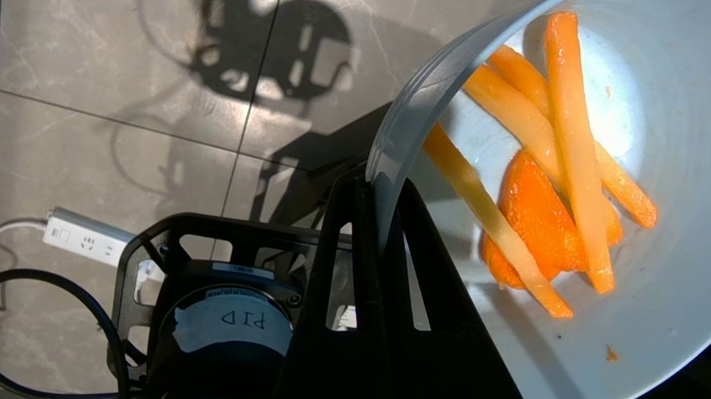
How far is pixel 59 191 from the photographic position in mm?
775

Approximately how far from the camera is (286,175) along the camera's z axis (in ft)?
2.742

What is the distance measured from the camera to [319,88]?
2.570 feet

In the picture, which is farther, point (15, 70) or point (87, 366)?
point (87, 366)

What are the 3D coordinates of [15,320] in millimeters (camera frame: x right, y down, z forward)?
(-642, 230, 863)

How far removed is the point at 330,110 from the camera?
802 mm

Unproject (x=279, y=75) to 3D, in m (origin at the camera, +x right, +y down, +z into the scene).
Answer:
(-0.122, -0.198, 0.763)

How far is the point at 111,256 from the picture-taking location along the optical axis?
0.809 m

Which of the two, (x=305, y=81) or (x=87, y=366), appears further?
(x=87, y=366)

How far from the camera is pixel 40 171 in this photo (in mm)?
755

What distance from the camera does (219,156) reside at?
0.799 m

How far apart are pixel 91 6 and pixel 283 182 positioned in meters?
0.394

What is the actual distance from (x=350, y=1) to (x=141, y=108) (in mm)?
368

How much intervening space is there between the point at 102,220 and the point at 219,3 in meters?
0.418

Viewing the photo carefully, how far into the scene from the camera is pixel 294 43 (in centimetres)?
74.7

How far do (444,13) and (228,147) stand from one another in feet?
1.347

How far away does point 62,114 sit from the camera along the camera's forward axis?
726 mm

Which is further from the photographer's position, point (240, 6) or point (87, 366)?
point (87, 366)

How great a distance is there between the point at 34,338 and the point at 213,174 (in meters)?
0.496

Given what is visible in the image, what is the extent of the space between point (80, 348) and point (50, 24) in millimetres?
607

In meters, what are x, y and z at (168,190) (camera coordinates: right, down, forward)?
(-0.322, -0.016, 0.808)
